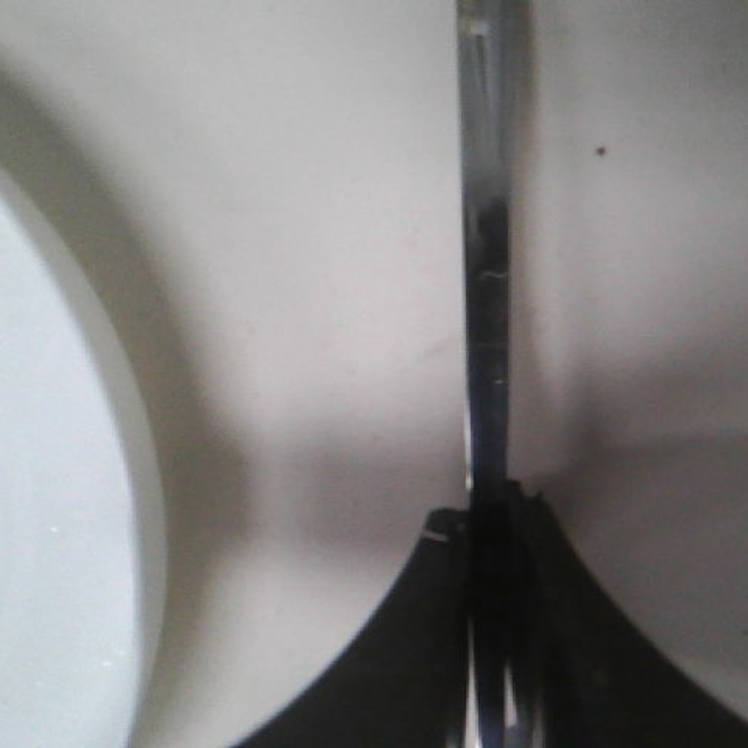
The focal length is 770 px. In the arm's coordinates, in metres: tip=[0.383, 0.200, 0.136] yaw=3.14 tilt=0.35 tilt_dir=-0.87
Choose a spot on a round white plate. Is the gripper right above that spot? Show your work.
Round white plate: at (72, 494)
Where the gripper would land: (514, 539)
Gap right in the image: about -0.078 m
Gap up in the image: about 0.008 m
Image right, in the arm's axes = (cos(yaw), sin(yaw)) = (cos(3.14), sin(3.14)) = (-1.000, 0.002)
Image up, in the arm's axes = (-sin(yaw), cos(yaw)) = (-0.002, -1.000)
Move = gap right * image right + gap up * image up = -0.078 * (-1.000, 0.002) + 0.008 * (-0.002, -1.000) = (0.078, -0.008) m
Goal = tip + move = (0.383, 0.200) + (0.078, -0.008) = (0.461, 0.192) m
Distance to move = sqrt(0.078^2 + (-0.008)^2) = 0.078 m
Lined up (within 0.02 m)? 0.078 >= 0.02, so no
